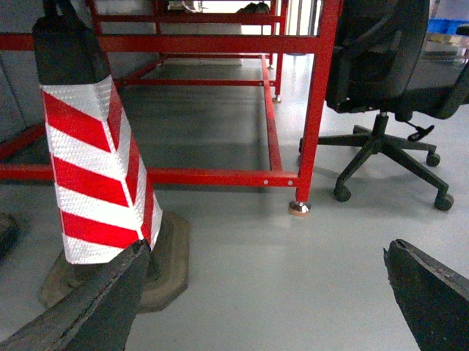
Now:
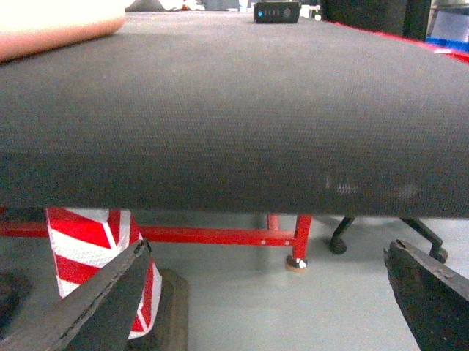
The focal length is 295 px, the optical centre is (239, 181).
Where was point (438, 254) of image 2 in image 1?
[444, 198]
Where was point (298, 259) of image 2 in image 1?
[301, 203]
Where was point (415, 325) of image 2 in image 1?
on the gripper
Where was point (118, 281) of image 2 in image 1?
on the gripper
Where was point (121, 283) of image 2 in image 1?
on the gripper
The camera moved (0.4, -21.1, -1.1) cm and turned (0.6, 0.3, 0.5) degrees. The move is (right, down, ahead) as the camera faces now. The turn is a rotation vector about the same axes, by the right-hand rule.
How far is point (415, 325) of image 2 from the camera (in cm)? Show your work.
Same point in image 1: it moves with the camera, so can't triangulate
Estimated depth ≈ 8.7 cm
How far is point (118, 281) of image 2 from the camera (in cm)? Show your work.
Same point in image 1: it moves with the camera, so can't triangulate
Estimated depth ≈ 8.1 cm
